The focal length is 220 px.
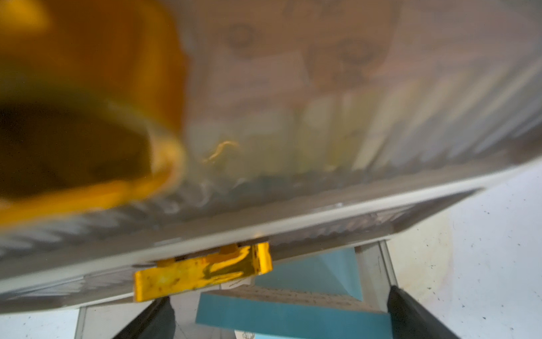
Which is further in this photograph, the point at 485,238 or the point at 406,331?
the point at 485,238

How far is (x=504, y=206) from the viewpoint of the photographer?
0.685 ft

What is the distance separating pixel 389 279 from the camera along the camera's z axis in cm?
19.0

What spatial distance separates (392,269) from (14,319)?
33.8cm

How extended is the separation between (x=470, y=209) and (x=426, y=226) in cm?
4.8

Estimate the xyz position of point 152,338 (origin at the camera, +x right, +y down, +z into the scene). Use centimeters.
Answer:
(-4.1, 5.5, 7.7)

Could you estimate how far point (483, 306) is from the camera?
17.6 centimetres

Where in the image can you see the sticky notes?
(291, 320)

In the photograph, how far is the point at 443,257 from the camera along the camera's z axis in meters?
0.194

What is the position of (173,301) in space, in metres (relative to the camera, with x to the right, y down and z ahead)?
(-0.085, 0.109, 0.197)

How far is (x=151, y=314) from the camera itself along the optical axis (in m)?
0.082

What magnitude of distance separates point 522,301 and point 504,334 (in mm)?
32

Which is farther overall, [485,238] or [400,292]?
[485,238]

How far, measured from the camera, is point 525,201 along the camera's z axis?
0.686ft

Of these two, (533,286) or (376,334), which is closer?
(376,334)

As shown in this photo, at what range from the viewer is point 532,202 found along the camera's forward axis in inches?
8.20

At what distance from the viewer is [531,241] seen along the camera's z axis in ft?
0.636

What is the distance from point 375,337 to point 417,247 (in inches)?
5.92
